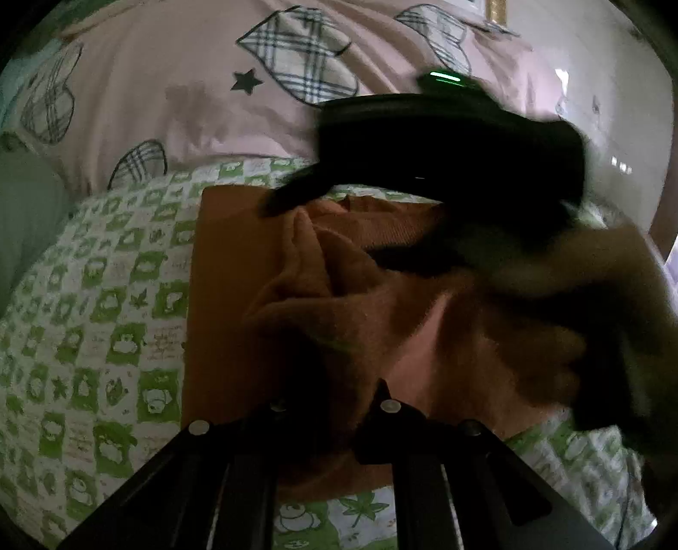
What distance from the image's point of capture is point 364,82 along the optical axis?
1.145 feet

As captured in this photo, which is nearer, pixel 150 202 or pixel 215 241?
pixel 215 241

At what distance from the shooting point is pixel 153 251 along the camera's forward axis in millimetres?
242

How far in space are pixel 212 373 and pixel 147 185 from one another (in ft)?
1.20

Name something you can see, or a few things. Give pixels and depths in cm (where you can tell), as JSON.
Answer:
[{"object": "soft orange knit garment", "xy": [237, 324], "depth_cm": 15.4}, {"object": "green-and-white checked blanket", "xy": [95, 333]}]

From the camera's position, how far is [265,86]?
0.31 m

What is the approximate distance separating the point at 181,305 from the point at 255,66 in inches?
13.43

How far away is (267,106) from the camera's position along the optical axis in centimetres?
33.5

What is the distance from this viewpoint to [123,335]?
172 mm

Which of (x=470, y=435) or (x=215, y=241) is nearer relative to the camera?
(x=470, y=435)

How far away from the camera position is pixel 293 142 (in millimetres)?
392

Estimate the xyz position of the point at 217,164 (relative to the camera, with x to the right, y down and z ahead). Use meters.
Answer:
(-0.190, -0.176, 0.364)

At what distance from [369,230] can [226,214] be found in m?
0.15

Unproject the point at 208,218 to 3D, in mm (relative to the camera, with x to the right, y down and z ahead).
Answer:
(-121, -54, 224)

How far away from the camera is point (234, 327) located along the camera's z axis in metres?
0.15

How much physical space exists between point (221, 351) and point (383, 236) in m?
0.19

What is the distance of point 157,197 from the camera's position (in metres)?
0.31

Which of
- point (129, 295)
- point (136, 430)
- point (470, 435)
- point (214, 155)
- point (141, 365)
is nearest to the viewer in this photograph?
point (470, 435)
